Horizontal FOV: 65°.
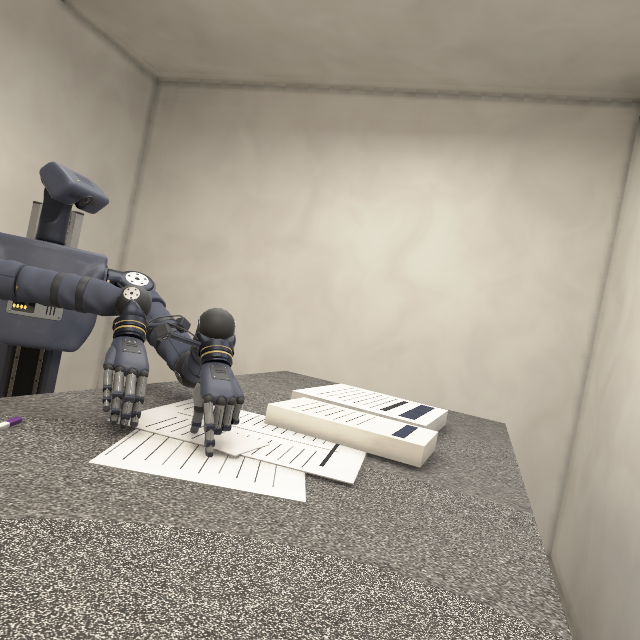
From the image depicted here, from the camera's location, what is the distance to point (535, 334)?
8.681 ft

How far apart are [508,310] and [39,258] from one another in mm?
2234

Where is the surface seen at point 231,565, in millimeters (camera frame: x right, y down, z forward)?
(-89, 248, 508)

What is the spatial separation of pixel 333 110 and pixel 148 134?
1.335 metres

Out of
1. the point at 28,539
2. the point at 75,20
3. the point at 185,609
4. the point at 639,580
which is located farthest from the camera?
the point at 75,20

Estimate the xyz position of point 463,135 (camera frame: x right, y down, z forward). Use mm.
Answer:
(805, -1035, 2822)

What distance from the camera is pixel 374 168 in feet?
9.744

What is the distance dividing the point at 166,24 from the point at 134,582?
299.6 centimetres

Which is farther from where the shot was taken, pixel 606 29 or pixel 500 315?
pixel 500 315

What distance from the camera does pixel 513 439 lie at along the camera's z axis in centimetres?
264.8

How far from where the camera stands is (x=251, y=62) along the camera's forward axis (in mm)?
2957

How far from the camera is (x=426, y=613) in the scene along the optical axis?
49.1 centimetres

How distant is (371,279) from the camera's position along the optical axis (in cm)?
293.5

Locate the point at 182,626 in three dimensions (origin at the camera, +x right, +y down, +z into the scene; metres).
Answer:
(-0.109, 0.244, 0.401)

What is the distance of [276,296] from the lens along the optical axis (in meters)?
3.114

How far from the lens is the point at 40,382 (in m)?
1.445

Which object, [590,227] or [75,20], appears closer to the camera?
[590,227]

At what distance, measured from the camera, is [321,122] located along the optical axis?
3091 mm

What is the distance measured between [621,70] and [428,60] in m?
0.889

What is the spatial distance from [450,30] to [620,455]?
1917 millimetres

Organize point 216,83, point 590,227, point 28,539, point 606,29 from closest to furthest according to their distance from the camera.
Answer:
point 28,539
point 606,29
point 590,227
point 216,83

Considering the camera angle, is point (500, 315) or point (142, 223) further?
point (142, 223)

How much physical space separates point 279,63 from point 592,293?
213.6 cm
